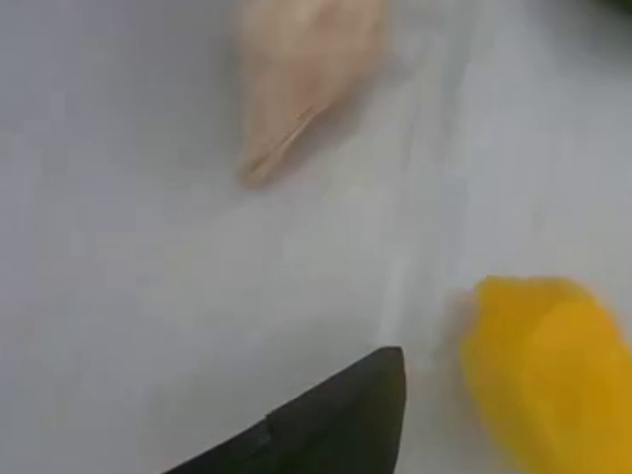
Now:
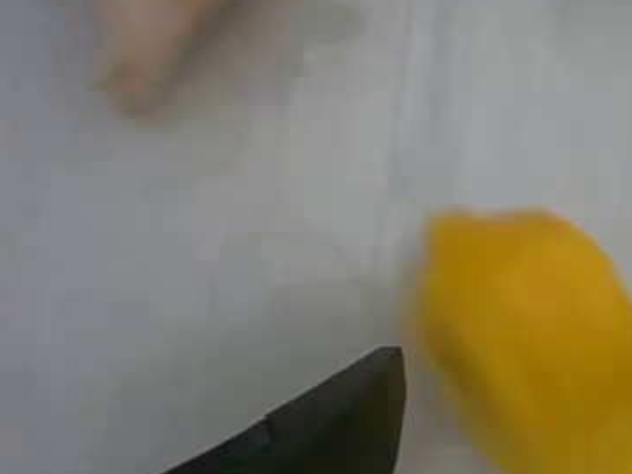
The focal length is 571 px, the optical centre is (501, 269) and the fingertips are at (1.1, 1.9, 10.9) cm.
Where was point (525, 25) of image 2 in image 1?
[555, 123]
